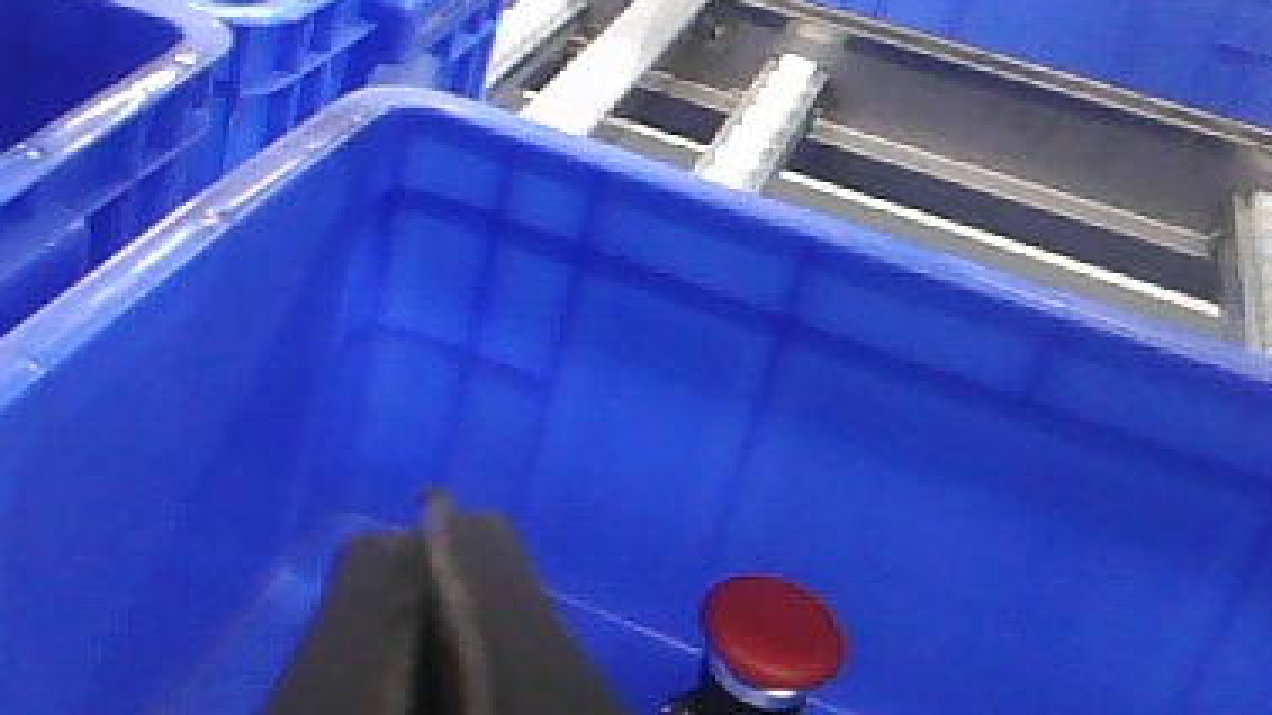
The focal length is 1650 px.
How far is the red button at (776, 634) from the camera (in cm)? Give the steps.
Physical size ≈ 3.6 cm
Opposite edges: (703, 634), (841, 634)
Apparent size = 841 - 703 = 138 px
Distance = focal length · physical size / apparent size = 1650 · 3.6 / 138 = 43.0 cm
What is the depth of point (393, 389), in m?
0.521
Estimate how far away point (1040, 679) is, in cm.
47.0
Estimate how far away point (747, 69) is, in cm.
116.0
